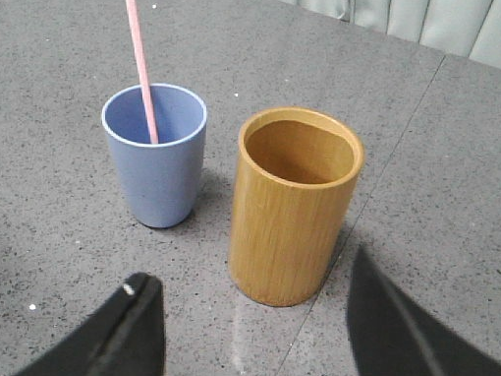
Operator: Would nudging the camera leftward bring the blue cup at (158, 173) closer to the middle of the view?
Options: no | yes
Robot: yes
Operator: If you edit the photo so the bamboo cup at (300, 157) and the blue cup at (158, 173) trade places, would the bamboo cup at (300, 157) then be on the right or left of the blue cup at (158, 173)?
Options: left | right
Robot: left
